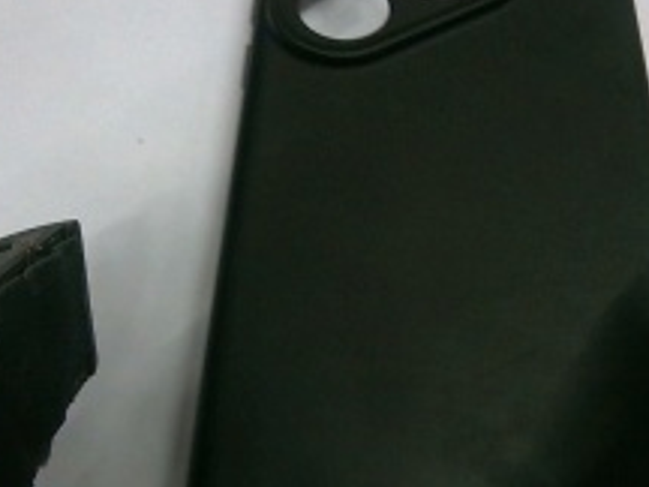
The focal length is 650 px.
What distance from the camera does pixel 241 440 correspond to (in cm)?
9.6

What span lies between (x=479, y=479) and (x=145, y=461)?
51mm

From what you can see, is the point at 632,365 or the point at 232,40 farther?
the point at 232,40

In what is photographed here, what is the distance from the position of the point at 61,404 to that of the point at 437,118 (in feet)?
0.250

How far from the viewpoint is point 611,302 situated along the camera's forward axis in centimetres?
10.3

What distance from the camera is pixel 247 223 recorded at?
0.109m

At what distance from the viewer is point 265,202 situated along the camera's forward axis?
11.1 cm

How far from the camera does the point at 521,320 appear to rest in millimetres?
102

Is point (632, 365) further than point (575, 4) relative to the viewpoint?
No

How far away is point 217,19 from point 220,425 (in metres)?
0.086

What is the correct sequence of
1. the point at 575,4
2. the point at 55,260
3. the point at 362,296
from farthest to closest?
the point at 575,4
the point at 362,296
the point at 55,260

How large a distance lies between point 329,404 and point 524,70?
72 millimetres

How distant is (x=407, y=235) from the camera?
10.8cm

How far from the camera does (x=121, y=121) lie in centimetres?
12.9

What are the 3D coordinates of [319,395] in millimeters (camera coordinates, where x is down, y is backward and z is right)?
(23, -99, -1)

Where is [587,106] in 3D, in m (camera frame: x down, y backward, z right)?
(-0.025, -0.118, 0.049)

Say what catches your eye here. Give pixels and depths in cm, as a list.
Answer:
- black phone case [452, 302]: 10.4 cm

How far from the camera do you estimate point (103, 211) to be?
0.122 metres
